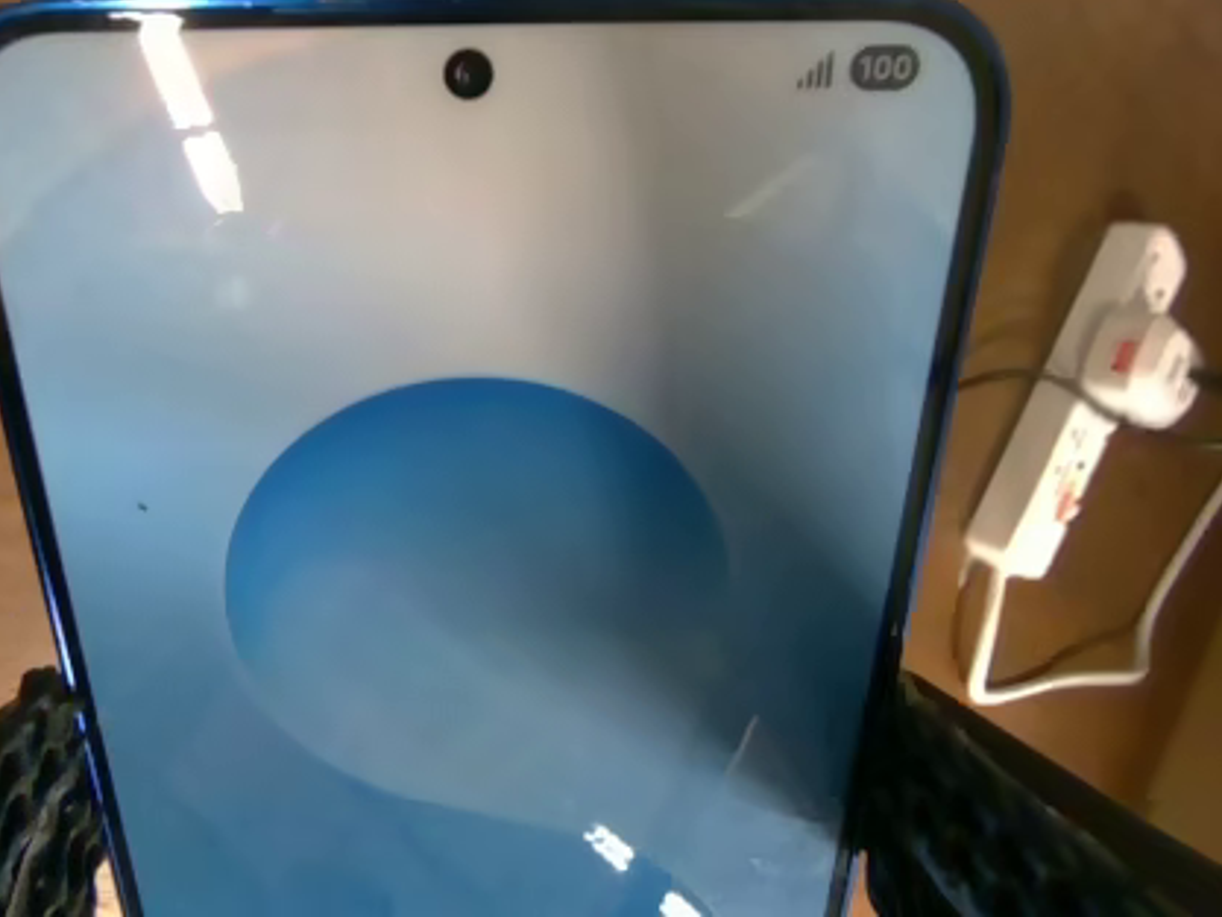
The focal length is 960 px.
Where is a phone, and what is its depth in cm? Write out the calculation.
Pixel: (473, 276)
Opposite edges: (13, 454), (936, 454)
Apparent span = 936 − 13 = 923 px
Real span ≈ 7.7 cm
Depth = focal length × real span ÷ apparent span = 960 × 7.7 ÷ 923 = 8.0 cm
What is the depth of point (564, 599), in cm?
8.6
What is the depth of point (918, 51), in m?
0.067
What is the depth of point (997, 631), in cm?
57.4
